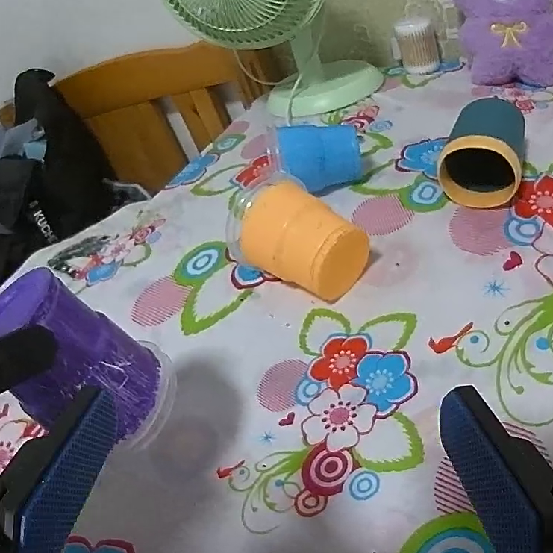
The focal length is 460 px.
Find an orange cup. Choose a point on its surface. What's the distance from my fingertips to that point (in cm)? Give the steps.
Where the fingertips would meet: at (281, 393), depth ≈ 12.9 cm
Orange cup: at (278, 230), depth ≈ 30.3 cm
Ahead = object depth − fingertip depth = 30.3 − 12.9 = 17.4 cm
Right of the fingertips ≈ 0.0 cm
Down from the fingertips ≈ -6.1 cm
Straight-line distance = √(ahead² + right² + down²) = √(17.4² + 0.0² + (-6.1)²) = 18.4 cm
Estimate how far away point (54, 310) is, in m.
0.167
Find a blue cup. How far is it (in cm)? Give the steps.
Pixel: (324, 159)
Edges: (279, 161), (361, 155)
Span in the image = √((361 − 279)² + (161 − 155)²) = 82 px
True span ≈ 7.3 cm
Distance = focal length × true span ÷ span in the image = 460 × 7.3 ÷ 82 = 41.0 cm
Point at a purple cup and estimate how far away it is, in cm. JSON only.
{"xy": [95, 354], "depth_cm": 17.8}
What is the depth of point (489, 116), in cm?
33.4
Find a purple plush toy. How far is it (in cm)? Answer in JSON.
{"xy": [514, 34], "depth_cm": 43.6}
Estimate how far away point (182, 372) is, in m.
0.312
